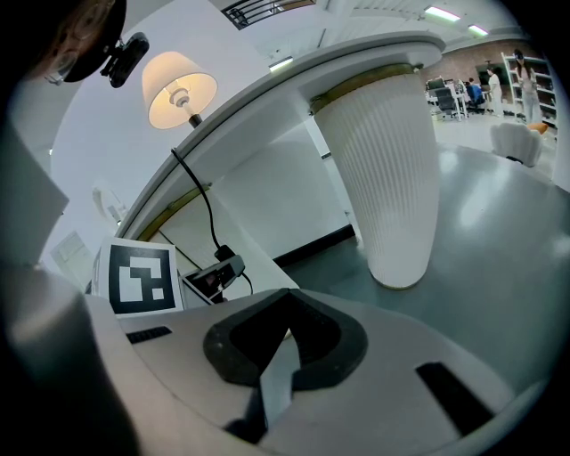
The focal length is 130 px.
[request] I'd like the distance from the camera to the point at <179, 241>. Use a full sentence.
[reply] The point at <179, 241> lies at roughly 0.29 metres from the camera.
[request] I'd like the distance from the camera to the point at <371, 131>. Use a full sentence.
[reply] The point at <371, 131> lies at roughly 0.19 metres from the camera.
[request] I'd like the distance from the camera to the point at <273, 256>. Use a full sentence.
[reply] The point at <273, 256> lies at roughly 0.94 metres from the camera.
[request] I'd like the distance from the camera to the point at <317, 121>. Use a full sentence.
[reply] The point at <317, 121> lies at roughly 0.29 metres from the camera.
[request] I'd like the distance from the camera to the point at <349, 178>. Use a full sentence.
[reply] The point at <349, 178> lies at roughly 0.32 metres from the camera.
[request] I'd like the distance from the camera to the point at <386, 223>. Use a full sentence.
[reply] The point at <386, 223> lies at roughly 0.31 metres from the camera.
